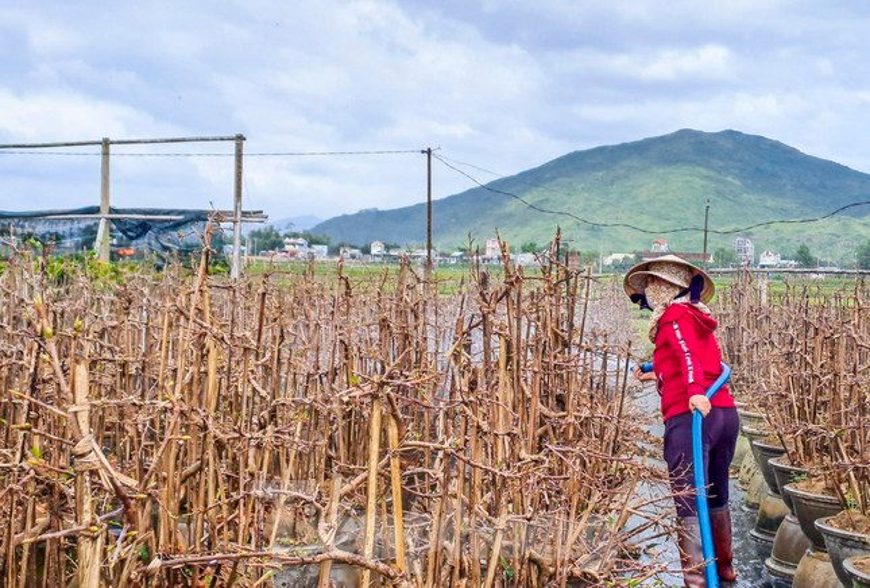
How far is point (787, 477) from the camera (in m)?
7.414
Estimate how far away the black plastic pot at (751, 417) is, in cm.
1012.5
